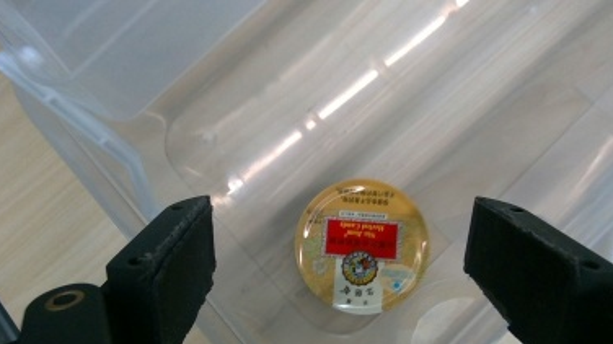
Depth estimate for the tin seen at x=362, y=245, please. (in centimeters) 18.3 cm.
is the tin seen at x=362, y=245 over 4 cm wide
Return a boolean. True
